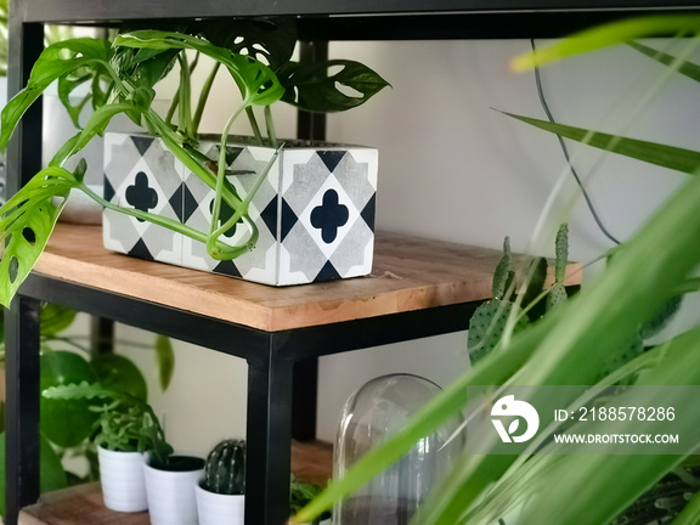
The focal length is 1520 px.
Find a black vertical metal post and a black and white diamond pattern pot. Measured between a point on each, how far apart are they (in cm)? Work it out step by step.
Black vertical metal post: at (21, 308), depth ≈ 160.5 cm
Black and white diamond pattern pot: at (281, 210), depth ≈ 136.9 cm
Offset across the image ≈ 29.2 cm
Depth offset = 160.5 - 136.9 = 23.6 cm
Distance = √(offset across the image² + depth offset²) = √(29.2² + 23.6²) = 37.5 cm
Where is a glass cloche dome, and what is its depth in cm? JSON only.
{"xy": [376, 430], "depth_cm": 151.7}
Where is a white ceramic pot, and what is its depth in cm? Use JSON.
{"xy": [123, 480], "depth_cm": 166.8}
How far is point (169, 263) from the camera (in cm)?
148.3
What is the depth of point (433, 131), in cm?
176.2
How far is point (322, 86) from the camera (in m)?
1.504
